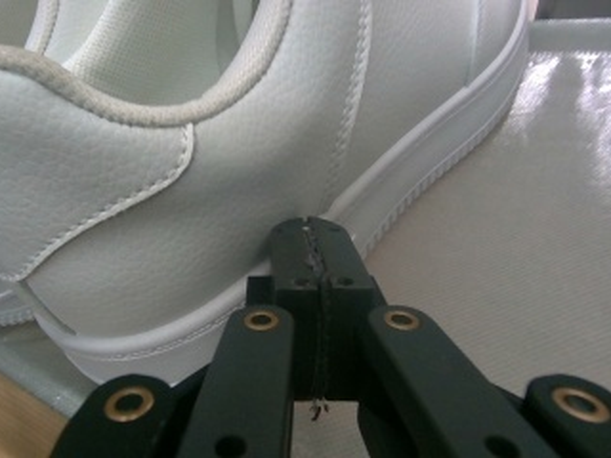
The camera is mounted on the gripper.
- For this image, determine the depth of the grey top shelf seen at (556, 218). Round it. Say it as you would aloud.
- fifteen centimetres
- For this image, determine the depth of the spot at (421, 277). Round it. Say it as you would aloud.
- fourteen centimetres
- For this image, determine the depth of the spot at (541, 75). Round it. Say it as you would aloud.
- twenty-one centimetres
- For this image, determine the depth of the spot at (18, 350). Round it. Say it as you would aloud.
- thirteen centimetres
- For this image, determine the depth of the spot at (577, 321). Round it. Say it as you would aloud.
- twelve centimetres
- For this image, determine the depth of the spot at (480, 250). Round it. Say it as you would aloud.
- fourteen centimetres
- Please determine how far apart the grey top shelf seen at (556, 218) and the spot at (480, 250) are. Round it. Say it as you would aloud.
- three centimetres
